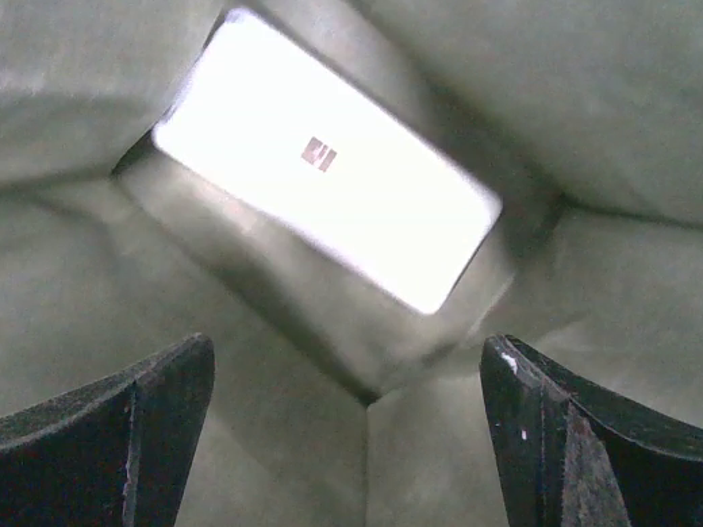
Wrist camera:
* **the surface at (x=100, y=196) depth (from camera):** 0.28 meters
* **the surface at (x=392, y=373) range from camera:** 0.32 meters
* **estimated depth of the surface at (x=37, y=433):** 0.08 meters
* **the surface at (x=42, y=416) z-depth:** 0.09 meters
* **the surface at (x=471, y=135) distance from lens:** 0.31 meters
